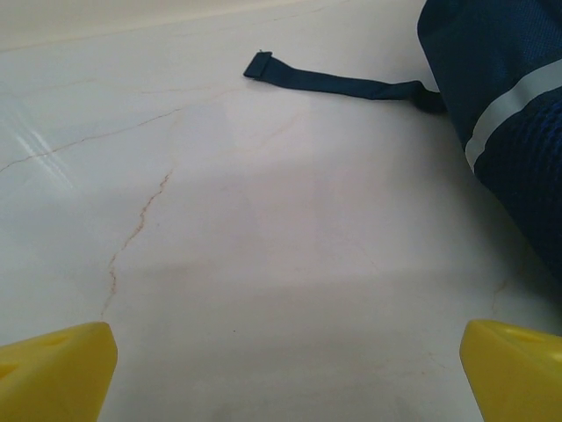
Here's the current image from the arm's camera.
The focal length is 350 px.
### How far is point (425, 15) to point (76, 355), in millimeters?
208 millimeters

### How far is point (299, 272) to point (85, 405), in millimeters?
104 millimeters

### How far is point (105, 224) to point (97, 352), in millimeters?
129 millimeters

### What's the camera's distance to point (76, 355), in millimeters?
80 millimeters

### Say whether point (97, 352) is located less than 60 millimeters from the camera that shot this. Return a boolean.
false

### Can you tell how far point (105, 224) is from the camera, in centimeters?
20.0 centimeters

